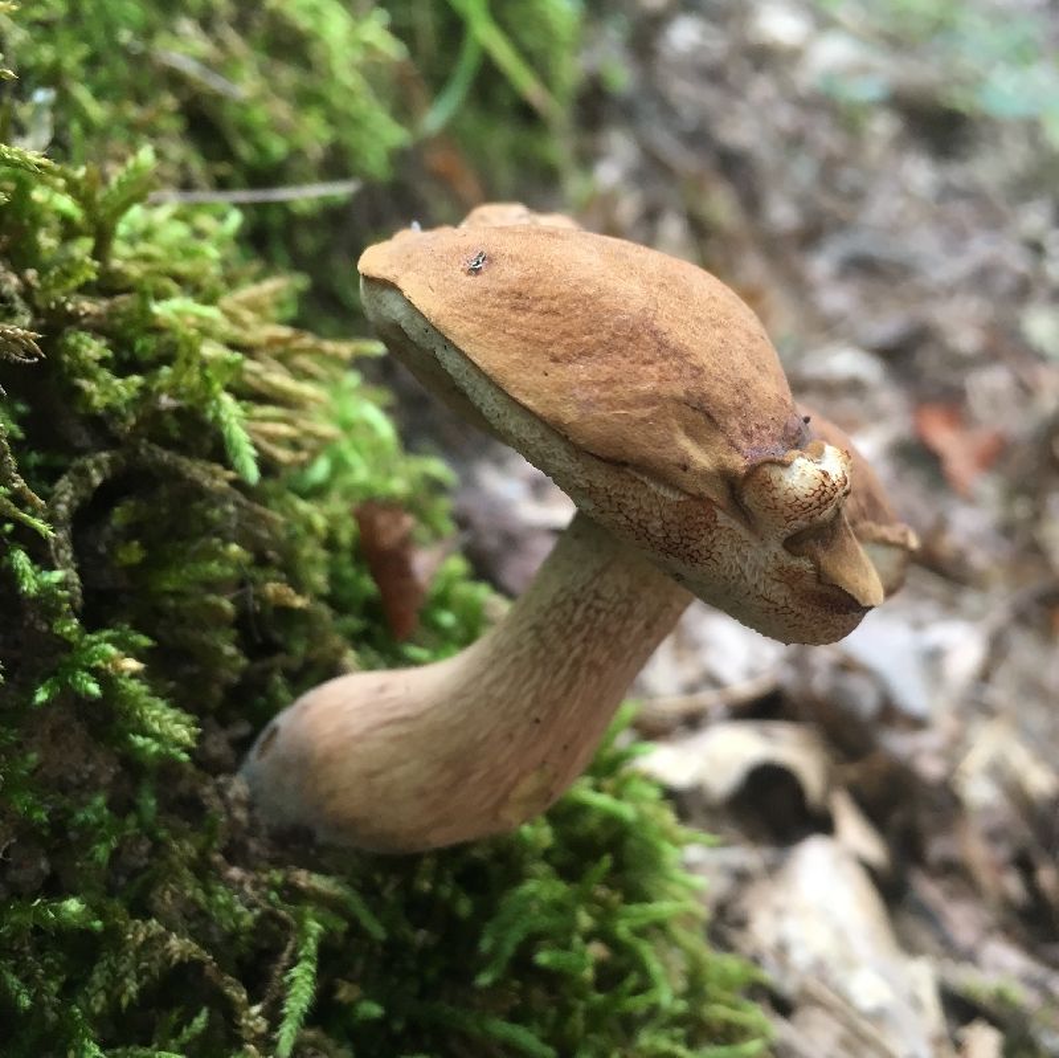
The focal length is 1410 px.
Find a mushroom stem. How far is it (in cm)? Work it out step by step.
Location: (474, 713)
Endpoints: (276, 824), (685, 589)
Size in pixels = √((685 − 276)² + (824 − 589)²) = 472 px
Actual size ≈ 6.5 cm
Distance from the camera = focal length × actual size / size in pixels = 1410 × 6.5 / 472 = 19.4 cm
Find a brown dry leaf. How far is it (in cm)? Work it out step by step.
Location: (395, 563)
Endpoints: (377, 499), (412, 632)
Size in pixels = √((412 − 377)² + (632 − 499)²) = 138 px
Actual size ≈ 2.4 cm
Distance from the camera = focal length × actual size / size in pixels = 1410 × 2.4 / 138 = 24.5 cm
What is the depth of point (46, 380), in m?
0.20
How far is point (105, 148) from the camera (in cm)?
23.7
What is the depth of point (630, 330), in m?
0.15
